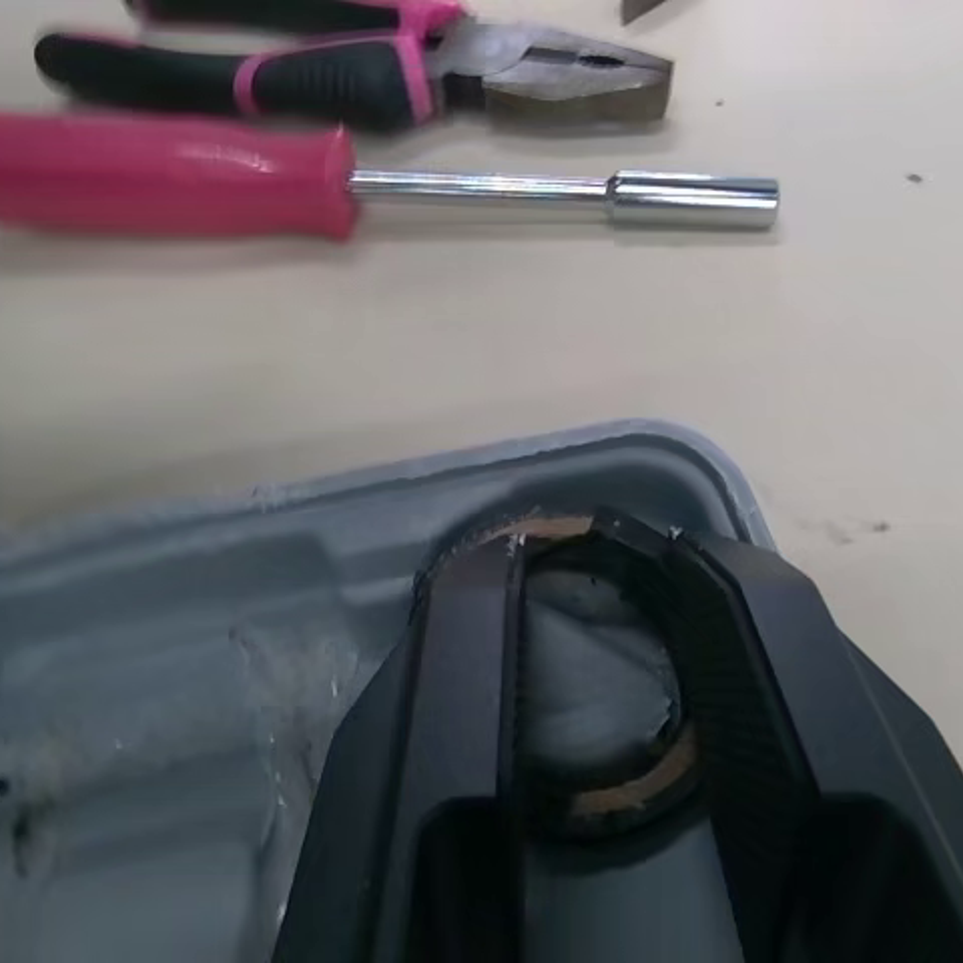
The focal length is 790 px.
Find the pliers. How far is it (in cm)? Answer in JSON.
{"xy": [382, 65], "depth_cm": 17.7}
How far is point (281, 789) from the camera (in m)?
0.098
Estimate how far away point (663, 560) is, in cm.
9.2
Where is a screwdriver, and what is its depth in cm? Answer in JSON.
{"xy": [51, 171], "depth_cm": 15.9}
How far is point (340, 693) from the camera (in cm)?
10.4
